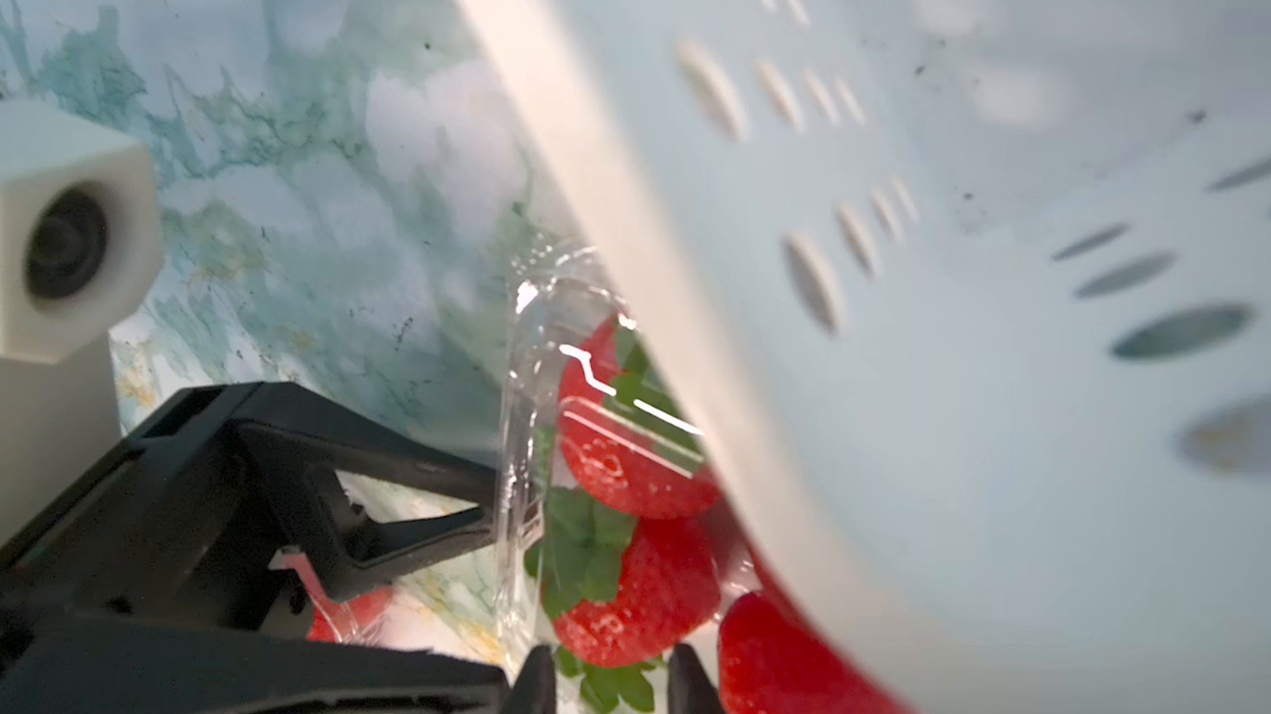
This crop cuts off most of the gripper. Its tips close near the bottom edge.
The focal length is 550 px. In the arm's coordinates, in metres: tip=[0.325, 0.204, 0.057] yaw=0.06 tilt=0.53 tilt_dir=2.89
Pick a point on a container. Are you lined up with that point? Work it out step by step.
Container: at (514, 391)
Spot straight below the gripper: (628, 620)
Gap right in the image ≈ -0.050 m
Gap up in the image ≈ 0.026 m
Image right, in the arm's axes = (cos(yaw), sin(yaw)) = (cos(0.06), sin(0.06)) = (0.998, 0.060)
Image up, in the arm's axes = (-sin(yaw), cos(yaw)) = (-0.060, 0.998)
Move = gap right × image right + gap up × image up = -0.050 × (0.998, 0.060) + 0.026 × (-0.060, 0.998) = (-0.051, 0.023) m
New position = tip + move = (0.325, 0.204) + (-0.051, 0.023) = (0.274, 0.227) m
Length of the move = √((-0.051)² + 0.023²) = 0.056 m
Lined up (within 0.02 m)? 0.056 ≥ 0.02, so no
